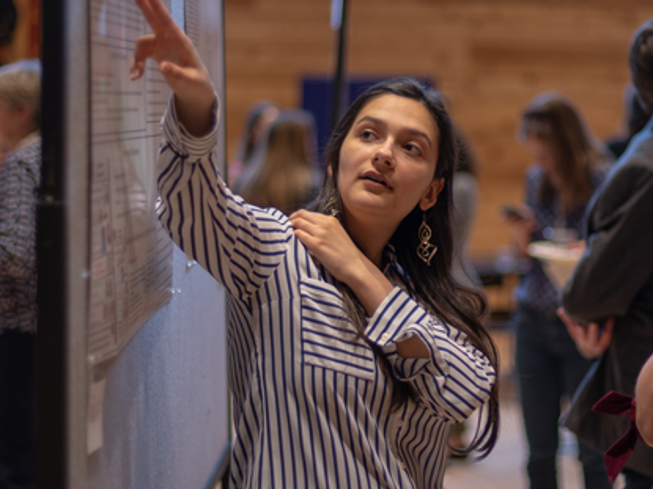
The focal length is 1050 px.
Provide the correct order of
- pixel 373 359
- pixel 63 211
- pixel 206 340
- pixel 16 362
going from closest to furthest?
pixel 63 211, pixel 373 359, pixel 206 340, pixel 16 362

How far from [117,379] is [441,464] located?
0.50 metres

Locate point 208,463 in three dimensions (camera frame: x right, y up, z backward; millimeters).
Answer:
(-235, -441, -2163)

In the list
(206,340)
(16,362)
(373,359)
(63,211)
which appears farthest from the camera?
(16,362)

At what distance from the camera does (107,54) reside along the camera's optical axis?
121cm

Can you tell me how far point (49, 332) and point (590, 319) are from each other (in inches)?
67.5

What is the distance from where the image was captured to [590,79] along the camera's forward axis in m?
8.00

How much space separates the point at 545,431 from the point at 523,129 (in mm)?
1188

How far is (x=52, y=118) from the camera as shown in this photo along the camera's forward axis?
1.05 m

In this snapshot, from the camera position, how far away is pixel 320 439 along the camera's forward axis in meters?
1.38

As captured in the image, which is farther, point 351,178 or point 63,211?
point 351,178

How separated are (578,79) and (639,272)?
5.86 meters

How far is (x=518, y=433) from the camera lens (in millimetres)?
5924

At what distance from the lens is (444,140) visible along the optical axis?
5.10 feet

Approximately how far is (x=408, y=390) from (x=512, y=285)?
20.8 feet

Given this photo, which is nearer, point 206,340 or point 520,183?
point 206,340

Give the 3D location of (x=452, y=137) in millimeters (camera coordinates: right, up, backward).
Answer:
(191, 162, -1575)

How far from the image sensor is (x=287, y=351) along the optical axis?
1398 millimetres

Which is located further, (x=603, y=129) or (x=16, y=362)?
(x=603, y=129)

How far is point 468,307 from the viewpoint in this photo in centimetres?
159

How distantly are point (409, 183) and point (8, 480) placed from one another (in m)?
2.29

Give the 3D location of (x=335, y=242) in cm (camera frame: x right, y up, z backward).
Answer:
(1, 0, -140)

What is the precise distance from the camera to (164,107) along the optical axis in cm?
155
